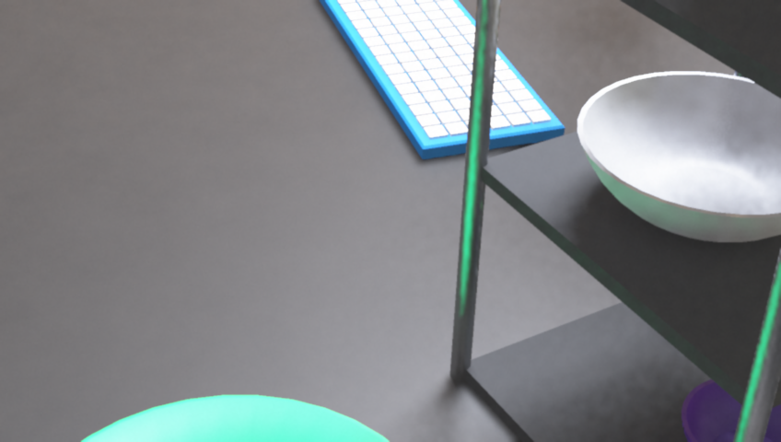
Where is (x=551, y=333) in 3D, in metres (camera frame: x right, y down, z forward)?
(0.111, 0.078, 0.905)

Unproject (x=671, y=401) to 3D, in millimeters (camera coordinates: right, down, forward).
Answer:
(183, 117, 852)

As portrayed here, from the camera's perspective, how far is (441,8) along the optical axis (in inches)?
51.41

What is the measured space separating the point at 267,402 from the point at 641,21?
0.68 meters

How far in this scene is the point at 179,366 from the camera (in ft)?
2.89

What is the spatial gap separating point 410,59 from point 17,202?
0.39 meters

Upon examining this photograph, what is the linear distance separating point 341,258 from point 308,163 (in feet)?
0.44

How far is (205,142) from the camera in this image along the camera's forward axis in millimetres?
1116

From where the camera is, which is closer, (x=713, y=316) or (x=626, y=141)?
(x=713, y=316)

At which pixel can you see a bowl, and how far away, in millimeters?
(690, 153), 788 millimeters

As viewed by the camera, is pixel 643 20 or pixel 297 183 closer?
pixel 297 183

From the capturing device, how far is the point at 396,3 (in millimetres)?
1318

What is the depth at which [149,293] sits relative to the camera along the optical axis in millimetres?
945

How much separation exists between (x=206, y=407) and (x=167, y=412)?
0.081 ft

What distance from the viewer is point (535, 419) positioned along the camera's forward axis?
0.83 m

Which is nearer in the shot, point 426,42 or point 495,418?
point 495,418

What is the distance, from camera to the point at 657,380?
868mm

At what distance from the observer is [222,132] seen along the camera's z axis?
113.1 cm
